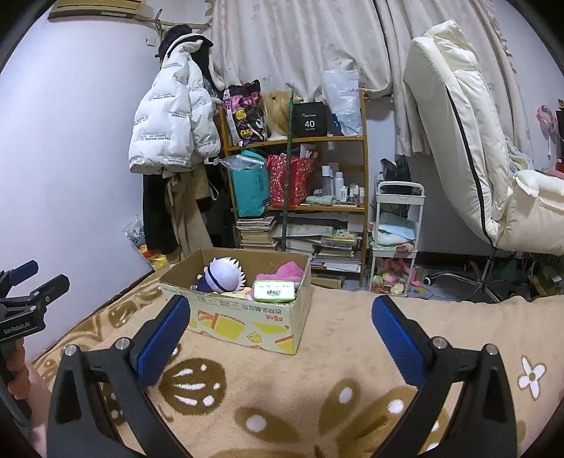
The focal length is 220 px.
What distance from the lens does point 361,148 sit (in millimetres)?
1068

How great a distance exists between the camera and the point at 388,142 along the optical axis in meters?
1.01

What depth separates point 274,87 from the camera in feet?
3.32

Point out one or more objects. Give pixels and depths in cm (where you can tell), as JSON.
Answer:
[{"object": "cream recliner chair", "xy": [469, 148]}, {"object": "white-haired plush doll", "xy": [224, 273], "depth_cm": 41.2}, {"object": "green tissue pack", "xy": [275, 291], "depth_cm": 27.7}, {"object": "small white cart", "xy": [397, 240], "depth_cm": 80.0}, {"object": "pink plush", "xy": [287, 271], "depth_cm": 37.4}]

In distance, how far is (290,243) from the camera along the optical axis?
3.752 feet

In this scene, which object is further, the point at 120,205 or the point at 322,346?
the point at 120,205

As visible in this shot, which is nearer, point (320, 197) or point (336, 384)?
point (336, 384)

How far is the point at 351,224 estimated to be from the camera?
1.06 metres

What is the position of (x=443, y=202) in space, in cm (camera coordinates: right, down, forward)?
(93.7, -18.3, 99.2)

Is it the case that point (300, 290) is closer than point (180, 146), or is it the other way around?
point (300, 290)

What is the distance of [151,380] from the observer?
57mm

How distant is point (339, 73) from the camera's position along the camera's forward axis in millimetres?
762

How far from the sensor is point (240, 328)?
311mm

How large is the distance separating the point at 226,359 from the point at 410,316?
1.135 feet

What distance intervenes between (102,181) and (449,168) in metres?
1.71

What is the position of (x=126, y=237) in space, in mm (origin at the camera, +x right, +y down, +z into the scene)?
(-948, 26, 1092)

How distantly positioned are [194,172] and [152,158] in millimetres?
385

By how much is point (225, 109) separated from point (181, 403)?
1133 mm
